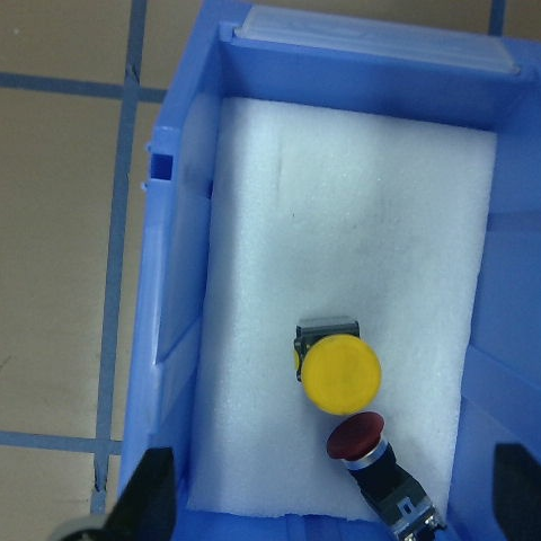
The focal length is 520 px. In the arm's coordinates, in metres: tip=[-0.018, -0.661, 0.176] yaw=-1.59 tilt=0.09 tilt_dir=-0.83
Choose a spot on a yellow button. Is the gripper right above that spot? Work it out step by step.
Yellow button: pixel (339, 371)
Going straight down, the gripper lands at: (305, 382)
Gap right in the image ≈ 0.017 m
Gap up in the image ≈ 0.005 m
Image right, in the arm's axes = (cos(yaw), sin(yaw)) = (cos(-1.59), sin(-1.59)) = (-0.019, -1.000)
Image up, in the arm's axes = (-sin(yaw), cos(yaw)) = (1.000, -0.019)
Move = gap right × image right + gap up × image up = 0.017 × (-0.019, -1.000) + 0.005 × (1.000, -0.019) = (0.005, -0.017) m
New position = tip + move = (-0.018, -0.661) + (0.005, -0.017) = (-0.013, -0.678) m
Length of the move = √(0.005² + (-0.017)²) = 0.018 m
Lined up (within 0.02 m)? 0.018 < 0.02, so yes
